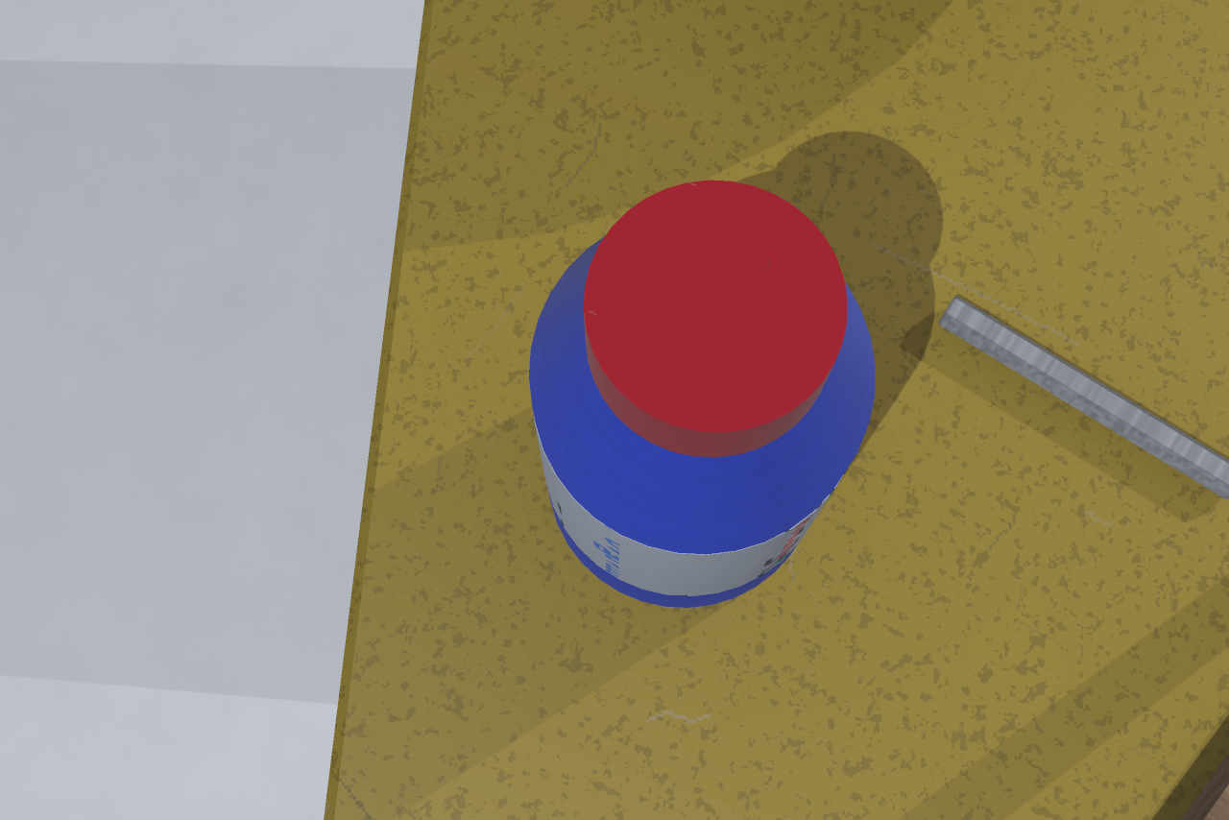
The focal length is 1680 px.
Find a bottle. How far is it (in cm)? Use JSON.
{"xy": [698, 392], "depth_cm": 18.8}
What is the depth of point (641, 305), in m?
0.19
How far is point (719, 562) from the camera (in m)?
0.23
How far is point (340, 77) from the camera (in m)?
1.18
